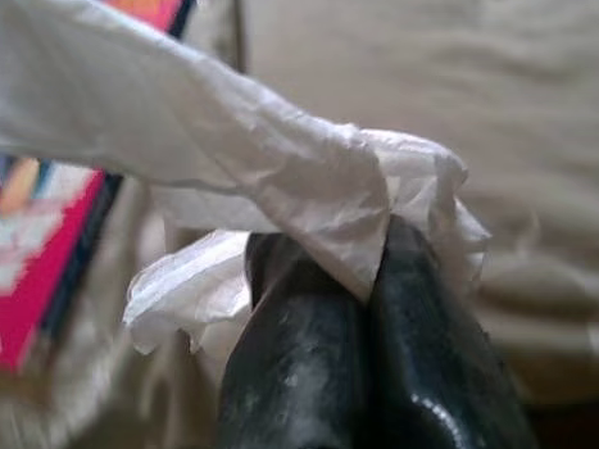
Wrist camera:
which one is more distant the point at (400, 48) or the point at (207, 279)
Answer: Looking at the point at (400, 48) and the point at (207, 279), the one further back is the point at (400, 48).
please estimate depth for the point at (123, 386)
Answer: The estimated depth of the point at (123, 386) from the camera is 21.4 centimeters.
In this picture, how far from the camera is the point at (7, 231)?
Answer: The point at (7, 231) appears at a camera distance of 20.9 centimeters.
Need depth of the point at (364, 73) from the camera.
Answer: In this image, the depth of the point at (364, 73) is roughly 24.0 centimeters.
Checking: how far is the point at (149, 430) from my camera right now?
Answer: The distance from the camera to the point at (149, 430) is 22.4 centimeters.
